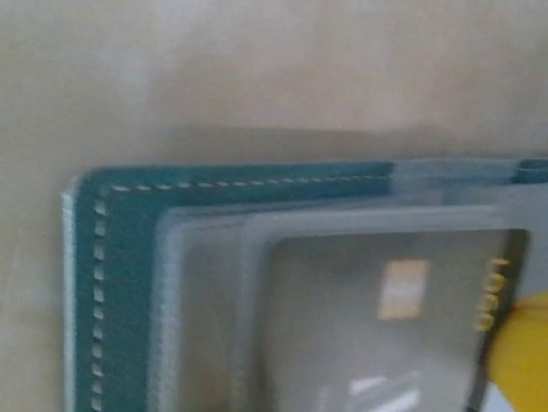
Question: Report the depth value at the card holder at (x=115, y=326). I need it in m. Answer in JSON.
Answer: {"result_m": 0.076}

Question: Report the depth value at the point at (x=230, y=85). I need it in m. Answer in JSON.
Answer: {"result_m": 0.084}

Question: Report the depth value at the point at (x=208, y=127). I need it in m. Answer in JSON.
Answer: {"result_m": 0.083}

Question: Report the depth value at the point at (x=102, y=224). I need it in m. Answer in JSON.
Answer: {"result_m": 0.073}

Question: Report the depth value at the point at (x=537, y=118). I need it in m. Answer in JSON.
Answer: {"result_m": 0.140}

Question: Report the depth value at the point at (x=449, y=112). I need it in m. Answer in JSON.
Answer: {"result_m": 0.118}

